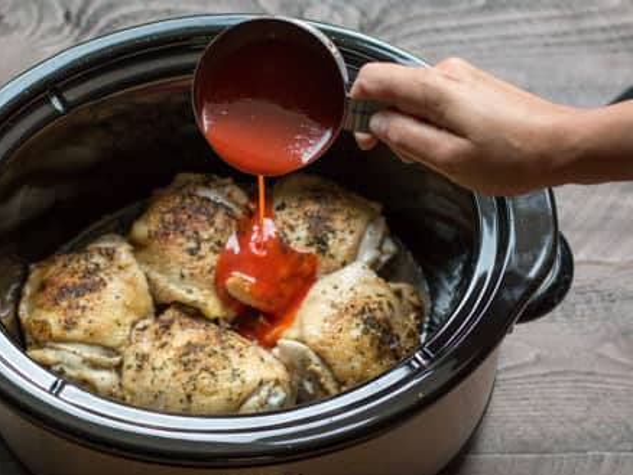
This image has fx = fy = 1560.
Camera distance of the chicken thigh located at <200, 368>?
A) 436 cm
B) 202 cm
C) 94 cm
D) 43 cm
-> C)
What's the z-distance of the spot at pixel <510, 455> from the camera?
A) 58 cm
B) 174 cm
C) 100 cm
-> C)
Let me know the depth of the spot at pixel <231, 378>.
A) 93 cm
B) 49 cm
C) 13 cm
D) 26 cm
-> A)
